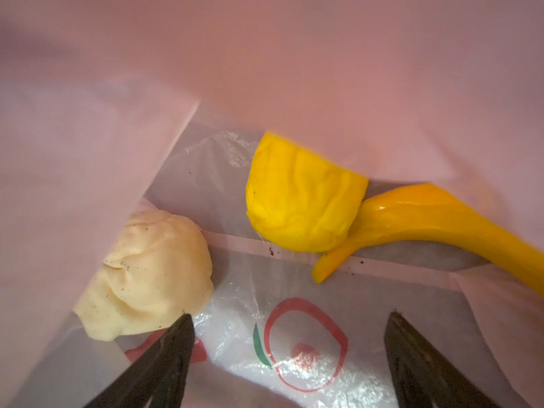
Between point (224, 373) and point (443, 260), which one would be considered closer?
point (443, 260)

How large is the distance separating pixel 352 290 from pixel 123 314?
135 mm

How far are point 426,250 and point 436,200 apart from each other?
0.094 ft

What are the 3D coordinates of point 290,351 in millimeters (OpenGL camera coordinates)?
(12, -84, -141)

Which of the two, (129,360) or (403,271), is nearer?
(403,271)

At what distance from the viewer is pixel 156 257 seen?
0.453 ft

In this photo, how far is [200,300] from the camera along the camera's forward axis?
0.500ft

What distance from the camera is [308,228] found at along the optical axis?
0.13 metres

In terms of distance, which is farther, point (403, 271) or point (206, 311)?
point (206, 311)

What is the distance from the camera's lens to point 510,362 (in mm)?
108

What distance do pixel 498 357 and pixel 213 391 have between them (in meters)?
0.16

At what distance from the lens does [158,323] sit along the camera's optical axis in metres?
0.14

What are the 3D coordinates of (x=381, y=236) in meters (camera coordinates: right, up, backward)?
(0.067, -0.018, -0.136)

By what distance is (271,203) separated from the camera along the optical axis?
0.413ft

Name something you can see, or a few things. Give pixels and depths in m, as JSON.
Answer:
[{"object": "beige ball", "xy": [154, 272], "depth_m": 0.136}]

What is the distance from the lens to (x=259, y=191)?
129 mm

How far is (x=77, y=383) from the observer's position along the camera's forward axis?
18.2cm

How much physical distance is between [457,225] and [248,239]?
0.426ft
